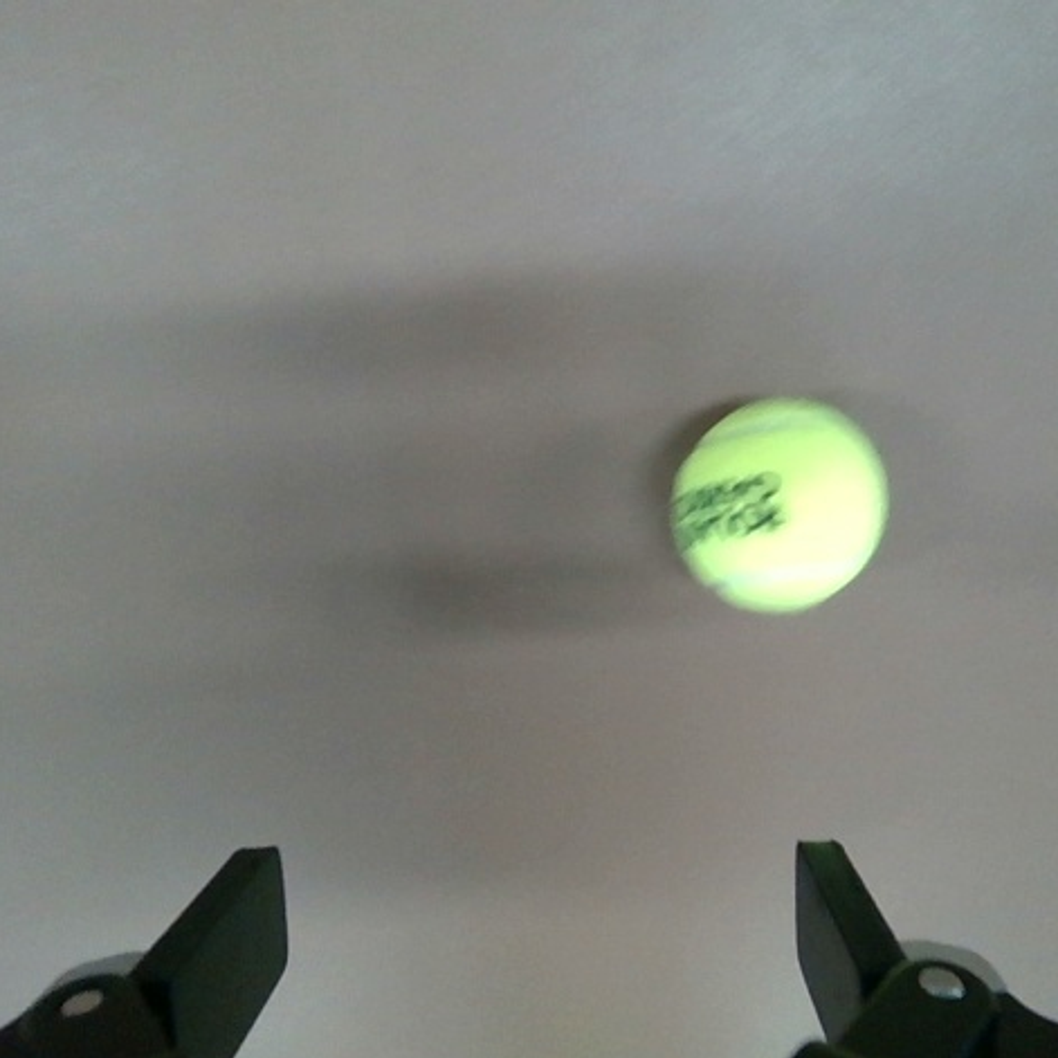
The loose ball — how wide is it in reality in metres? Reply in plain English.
The loose ball: about 0.066 metres.
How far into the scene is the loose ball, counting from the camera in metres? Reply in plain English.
Roughly 0.260 metres.
